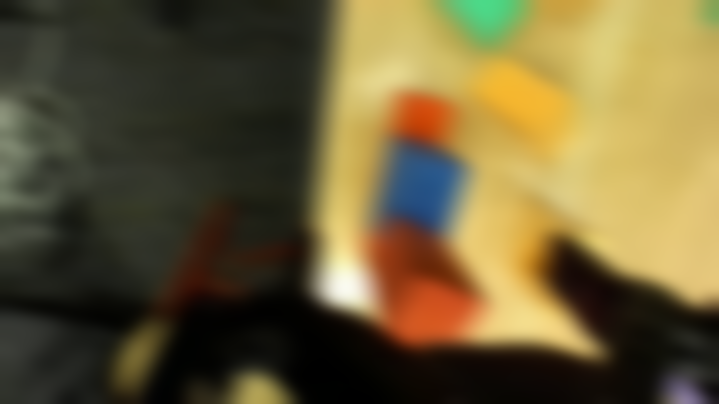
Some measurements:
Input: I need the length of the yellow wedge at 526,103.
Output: Maybe 9.6 cm.
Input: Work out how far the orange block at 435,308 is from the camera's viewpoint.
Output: Roughly 18.7 cm.
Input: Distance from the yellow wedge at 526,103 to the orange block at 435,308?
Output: Roughly 20.0 cm.
